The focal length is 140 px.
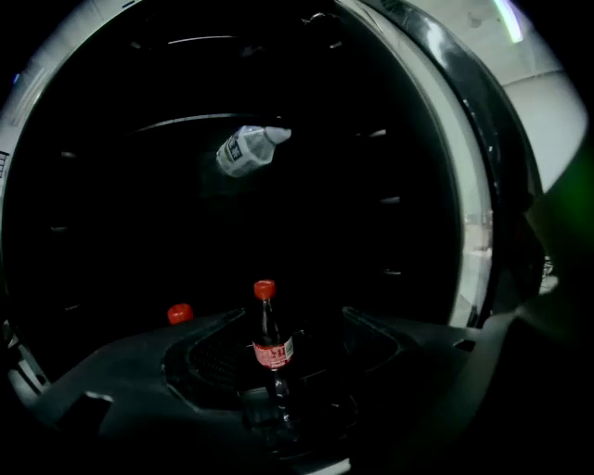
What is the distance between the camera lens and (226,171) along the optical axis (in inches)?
7.86

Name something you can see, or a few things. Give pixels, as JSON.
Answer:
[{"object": "dark red-capped soda bottle", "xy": [269, 339]}, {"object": "higher wire shelf", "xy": [175, 121]}, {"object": "clear plastic water bottle", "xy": [249, 149]}]

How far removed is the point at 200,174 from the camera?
267 millimetres

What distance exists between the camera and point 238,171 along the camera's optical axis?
0.196 metres

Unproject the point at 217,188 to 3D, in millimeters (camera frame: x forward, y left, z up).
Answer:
(283, 176, 110)

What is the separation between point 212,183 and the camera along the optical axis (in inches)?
10.92

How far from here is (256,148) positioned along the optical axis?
0.547 ft

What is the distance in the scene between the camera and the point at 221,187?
0.934ft

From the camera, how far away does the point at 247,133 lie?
157 mm

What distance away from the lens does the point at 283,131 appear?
152 mm
